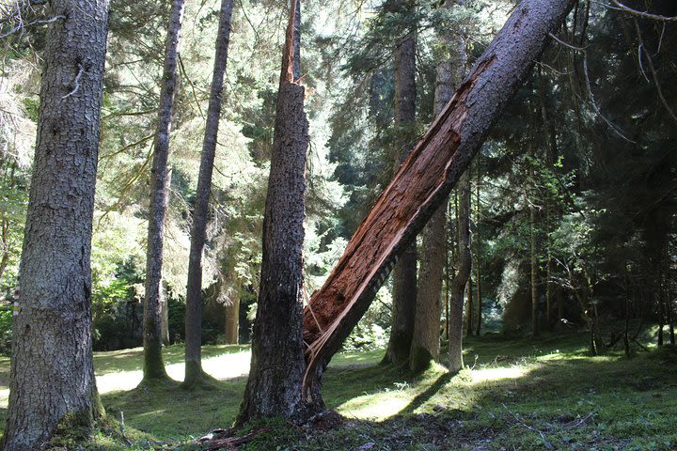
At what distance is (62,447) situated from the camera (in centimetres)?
405

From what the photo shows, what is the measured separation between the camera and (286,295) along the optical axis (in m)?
4.46

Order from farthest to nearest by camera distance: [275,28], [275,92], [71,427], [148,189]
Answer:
[275,92]
[148,189]
[275,28]
[71,427]

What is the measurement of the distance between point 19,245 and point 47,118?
11.9m

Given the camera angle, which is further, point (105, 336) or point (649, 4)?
point (105, 336)

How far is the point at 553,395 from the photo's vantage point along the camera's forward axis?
317 inches

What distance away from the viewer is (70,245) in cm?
443

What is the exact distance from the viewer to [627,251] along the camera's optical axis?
10070 mm

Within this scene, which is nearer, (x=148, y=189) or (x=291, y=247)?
(x=291, y=247)

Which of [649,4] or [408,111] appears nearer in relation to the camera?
[649,4]

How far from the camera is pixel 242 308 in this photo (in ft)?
99.8

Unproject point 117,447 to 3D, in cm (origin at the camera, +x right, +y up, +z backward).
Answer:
(-169, -170, -420)

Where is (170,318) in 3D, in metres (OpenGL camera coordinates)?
(-9.15, -5.05, -30.03)

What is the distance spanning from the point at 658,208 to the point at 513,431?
681cm

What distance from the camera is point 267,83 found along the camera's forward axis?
15555 mm

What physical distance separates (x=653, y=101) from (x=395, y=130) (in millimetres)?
4342

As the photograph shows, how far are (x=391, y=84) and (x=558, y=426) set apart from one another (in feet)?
77.9

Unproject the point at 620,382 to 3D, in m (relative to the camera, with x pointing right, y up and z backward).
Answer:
(4.48, -2.51, -8.77)

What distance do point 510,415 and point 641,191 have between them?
18.9 feet

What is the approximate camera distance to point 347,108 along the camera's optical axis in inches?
505

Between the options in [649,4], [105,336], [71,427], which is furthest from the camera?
[105,336]

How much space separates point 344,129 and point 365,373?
567 centimetres

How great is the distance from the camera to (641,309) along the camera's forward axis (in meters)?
12.7
